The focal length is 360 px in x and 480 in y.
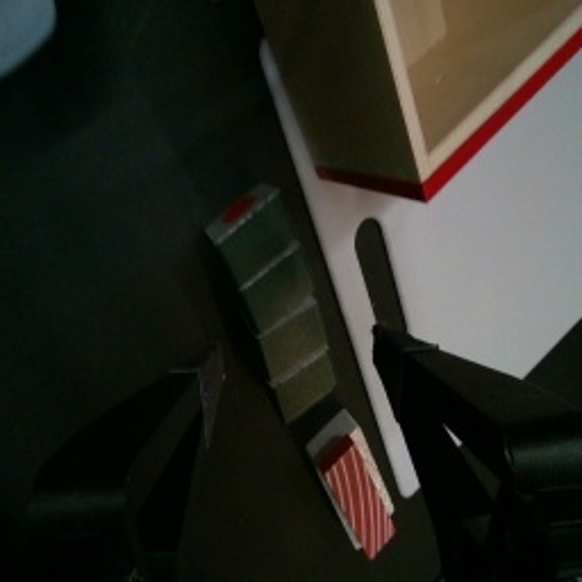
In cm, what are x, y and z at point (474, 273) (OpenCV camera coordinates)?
(14.2, -1.2, 27.6)

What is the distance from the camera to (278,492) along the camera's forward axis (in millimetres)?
249

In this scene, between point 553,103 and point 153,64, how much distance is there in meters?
0.29

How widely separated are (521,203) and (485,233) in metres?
0.04

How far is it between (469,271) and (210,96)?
0.690 ft

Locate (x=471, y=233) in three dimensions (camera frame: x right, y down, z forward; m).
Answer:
(0.136, -0.034, 0.267)

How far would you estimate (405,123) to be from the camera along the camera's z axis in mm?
123

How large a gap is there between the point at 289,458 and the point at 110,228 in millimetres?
157

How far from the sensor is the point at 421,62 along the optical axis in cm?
20.8

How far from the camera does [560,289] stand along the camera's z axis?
312 millimetres

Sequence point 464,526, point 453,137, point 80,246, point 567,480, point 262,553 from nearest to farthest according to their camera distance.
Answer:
point 567,480 → point 464,526 → point 453,137 → point 80,246 → point 262,553

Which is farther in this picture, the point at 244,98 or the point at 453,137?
the point at 244,98

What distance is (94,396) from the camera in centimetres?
19.5

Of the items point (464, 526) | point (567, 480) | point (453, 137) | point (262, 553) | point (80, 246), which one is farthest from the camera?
point (262, 553)

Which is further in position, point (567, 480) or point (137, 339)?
point (137, 339)

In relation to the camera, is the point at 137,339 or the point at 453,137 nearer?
the point at 453,137

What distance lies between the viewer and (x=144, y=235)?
0.616 feet

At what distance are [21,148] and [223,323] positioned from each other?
4.59 inches

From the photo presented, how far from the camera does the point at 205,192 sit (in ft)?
0.63

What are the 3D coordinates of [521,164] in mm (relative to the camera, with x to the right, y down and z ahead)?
(177, -75, 272)

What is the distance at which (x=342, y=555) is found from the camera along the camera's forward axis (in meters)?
0.28

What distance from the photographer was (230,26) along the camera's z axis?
0.18m

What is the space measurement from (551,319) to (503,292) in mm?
65
